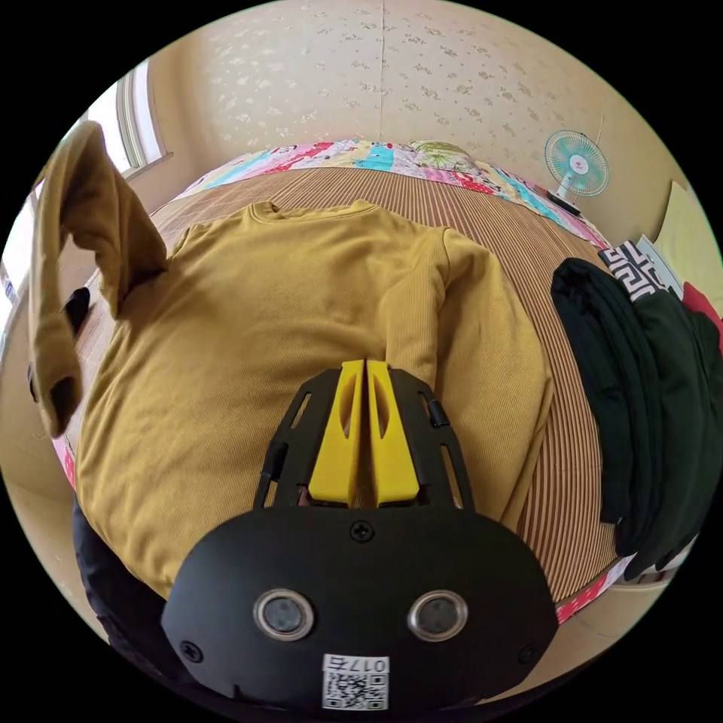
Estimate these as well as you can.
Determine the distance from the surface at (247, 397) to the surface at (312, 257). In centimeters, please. Roughly 20.4 cm in a straight line.
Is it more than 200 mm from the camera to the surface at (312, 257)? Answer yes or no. yes
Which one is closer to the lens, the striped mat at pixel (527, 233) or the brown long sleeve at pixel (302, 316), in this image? The brown long sleeve, I think.
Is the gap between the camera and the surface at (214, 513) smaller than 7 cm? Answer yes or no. no
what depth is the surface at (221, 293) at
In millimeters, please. Around 232 mm.
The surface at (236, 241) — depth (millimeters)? It's 290 mm away.
